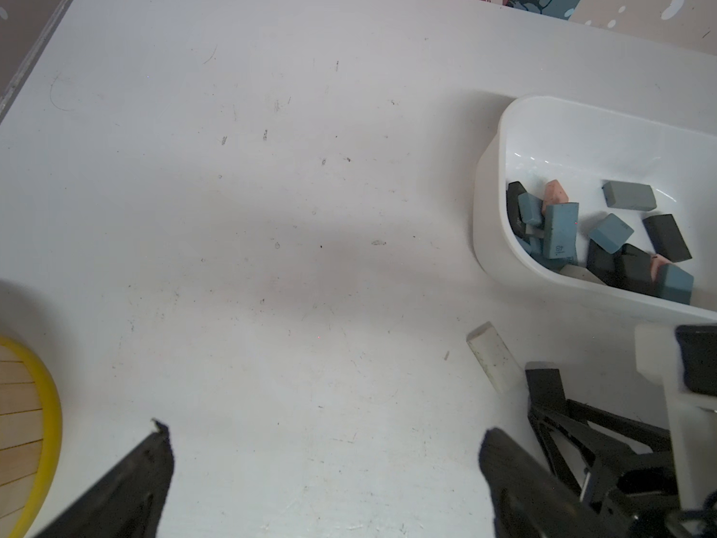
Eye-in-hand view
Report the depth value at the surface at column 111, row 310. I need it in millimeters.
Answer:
about 237 millimeters
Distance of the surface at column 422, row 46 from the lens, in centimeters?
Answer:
about 38.1 centimeters
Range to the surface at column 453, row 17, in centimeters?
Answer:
about 40.4 centimeters
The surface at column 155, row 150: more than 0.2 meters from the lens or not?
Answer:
yes
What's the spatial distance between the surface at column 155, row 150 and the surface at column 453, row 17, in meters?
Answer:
about 0.377 meters
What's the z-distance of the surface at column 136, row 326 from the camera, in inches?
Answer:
about 9.4 inches
